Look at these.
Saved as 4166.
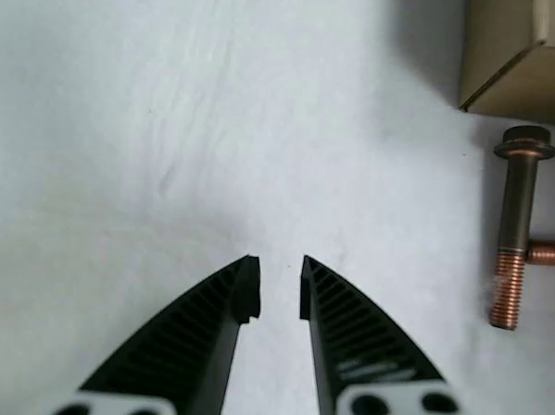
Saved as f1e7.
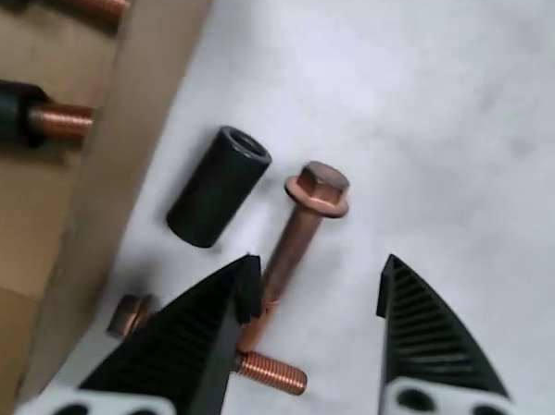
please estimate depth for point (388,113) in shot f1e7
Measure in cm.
That's 12.8 cm.
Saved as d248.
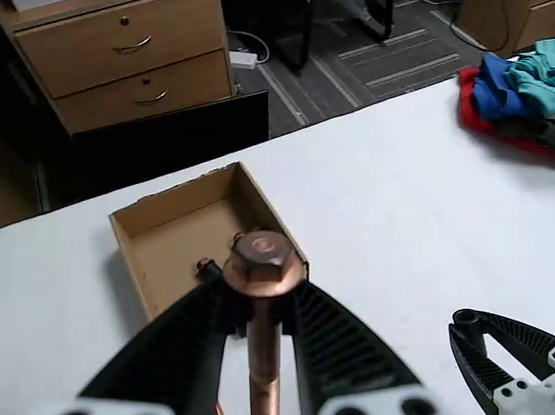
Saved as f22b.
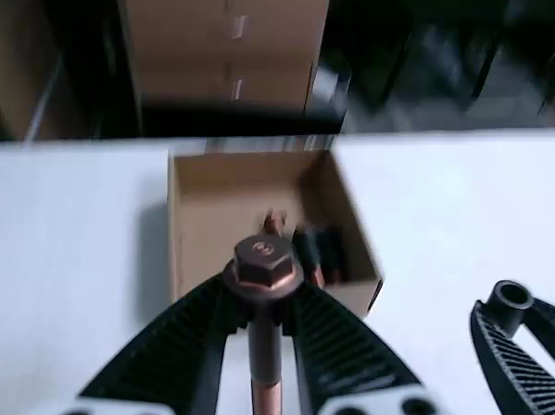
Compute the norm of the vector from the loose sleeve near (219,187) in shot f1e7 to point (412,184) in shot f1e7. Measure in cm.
6.2 cm or so.
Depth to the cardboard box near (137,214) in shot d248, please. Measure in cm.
Roughly 44.7 cm from the viewpoint.
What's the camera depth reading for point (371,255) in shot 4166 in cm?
Around 15.8 cm.
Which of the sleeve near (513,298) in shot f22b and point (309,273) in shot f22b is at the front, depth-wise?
The sleeve near (513,298) in shot f22b is closer to the camera.
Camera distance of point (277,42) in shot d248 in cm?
Point (277,42) in shot d248 sits about 190.0 cm away.
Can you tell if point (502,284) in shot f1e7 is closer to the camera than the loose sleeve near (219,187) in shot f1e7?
no
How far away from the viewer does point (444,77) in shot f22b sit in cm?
The camera is 209.0 cm from point (444,77) in shot f22b.
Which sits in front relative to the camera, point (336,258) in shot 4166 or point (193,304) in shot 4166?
That would be point (193,304) in shot 4166.
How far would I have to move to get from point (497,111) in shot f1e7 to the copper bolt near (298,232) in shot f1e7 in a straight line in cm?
They're about 7.0 cm apart.
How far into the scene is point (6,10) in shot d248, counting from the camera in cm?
Roughly 99.3 cm.
